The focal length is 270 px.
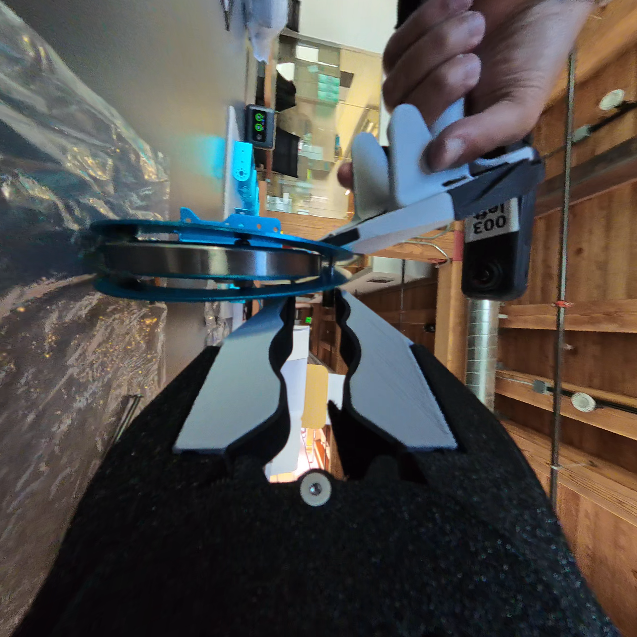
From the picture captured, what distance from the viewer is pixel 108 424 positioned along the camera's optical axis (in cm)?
13.5

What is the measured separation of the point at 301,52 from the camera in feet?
13.96

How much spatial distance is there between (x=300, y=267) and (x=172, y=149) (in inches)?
6.85

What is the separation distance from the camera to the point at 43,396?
0.10 metres

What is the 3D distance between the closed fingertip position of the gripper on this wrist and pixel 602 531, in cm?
340.2

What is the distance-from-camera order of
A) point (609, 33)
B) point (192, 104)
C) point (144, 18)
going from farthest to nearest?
point (609, 33)
point (192, 104)
point (144, 18)

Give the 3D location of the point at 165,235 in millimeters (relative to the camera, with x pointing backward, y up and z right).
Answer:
(-171, 53, -98)

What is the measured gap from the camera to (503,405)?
2.99 metres

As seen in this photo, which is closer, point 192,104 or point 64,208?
point 64,208

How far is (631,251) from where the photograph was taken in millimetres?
2021

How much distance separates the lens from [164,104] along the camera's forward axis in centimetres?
18.0

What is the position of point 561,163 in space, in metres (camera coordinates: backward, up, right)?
(-2.471, 1.437, 2.247)

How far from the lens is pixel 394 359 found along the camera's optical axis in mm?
88

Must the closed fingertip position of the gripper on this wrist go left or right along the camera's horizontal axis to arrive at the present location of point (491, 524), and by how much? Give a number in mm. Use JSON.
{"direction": "right", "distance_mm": 33}

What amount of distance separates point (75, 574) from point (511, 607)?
0.223 feet

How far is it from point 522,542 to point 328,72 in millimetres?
5896

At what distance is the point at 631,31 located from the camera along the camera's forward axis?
195.6cm

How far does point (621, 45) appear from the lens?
6.761 ft

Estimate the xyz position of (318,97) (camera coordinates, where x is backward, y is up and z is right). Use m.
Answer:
(-4.341, 3.597, -0.003)

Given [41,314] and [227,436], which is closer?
[227,436]

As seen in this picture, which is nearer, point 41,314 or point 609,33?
point 41,314

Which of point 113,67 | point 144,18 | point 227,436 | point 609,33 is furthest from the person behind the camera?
point 609,33

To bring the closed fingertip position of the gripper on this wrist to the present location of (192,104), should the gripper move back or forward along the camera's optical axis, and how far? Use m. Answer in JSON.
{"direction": "forward", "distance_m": 0.084}

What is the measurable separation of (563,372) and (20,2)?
3.36 meters

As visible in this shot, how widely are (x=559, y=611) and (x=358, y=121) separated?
5674mm

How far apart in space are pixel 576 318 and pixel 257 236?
285.7 cm

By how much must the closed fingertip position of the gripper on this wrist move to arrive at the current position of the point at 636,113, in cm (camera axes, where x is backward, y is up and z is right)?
(-187.8, 153.9, 241.7)
